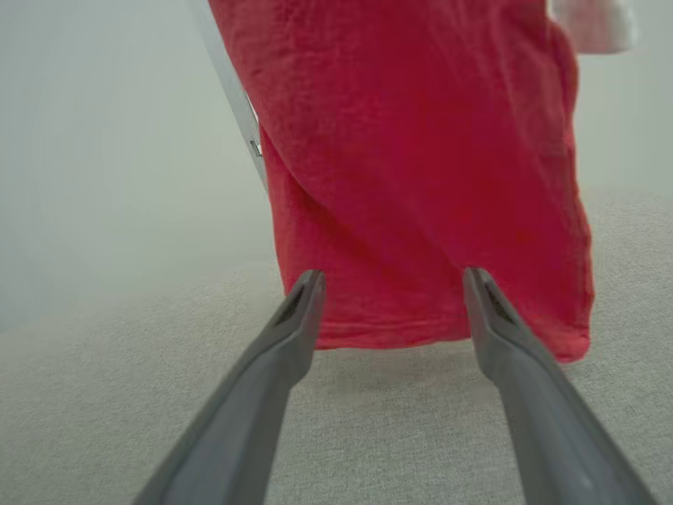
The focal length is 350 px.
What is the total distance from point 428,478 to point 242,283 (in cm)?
33.5

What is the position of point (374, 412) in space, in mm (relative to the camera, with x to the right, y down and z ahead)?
(26, 111, 239)

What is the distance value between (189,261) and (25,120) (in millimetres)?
435

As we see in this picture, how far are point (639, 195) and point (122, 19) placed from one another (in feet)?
3.012

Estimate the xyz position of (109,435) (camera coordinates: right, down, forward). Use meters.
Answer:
(-0.183, 0.149, 0.297)

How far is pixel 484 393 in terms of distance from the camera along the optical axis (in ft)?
0.736

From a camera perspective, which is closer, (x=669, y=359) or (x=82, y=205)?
(x=669, y=359)

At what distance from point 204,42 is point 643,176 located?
3.299 ft

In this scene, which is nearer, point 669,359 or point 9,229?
point 669,359

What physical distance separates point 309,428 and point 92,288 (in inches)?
37.03

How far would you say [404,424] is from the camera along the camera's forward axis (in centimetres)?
22.5

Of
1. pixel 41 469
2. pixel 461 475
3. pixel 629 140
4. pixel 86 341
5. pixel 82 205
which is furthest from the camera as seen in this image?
pixel 82 205

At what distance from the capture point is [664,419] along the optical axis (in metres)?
0.174

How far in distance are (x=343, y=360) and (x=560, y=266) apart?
0.178 m

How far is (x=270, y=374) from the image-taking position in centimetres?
7.5

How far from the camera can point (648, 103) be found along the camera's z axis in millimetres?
656

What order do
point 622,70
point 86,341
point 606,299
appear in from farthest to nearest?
point 622,70, point 86,341, point 606,299

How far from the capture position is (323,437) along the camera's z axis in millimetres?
236

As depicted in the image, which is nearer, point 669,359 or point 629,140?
point 669,359

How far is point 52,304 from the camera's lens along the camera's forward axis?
0.990 m

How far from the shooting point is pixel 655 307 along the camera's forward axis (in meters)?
0.238

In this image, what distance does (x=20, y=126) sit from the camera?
0.779 meters

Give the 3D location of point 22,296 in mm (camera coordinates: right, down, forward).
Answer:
(-828, 116, 987)
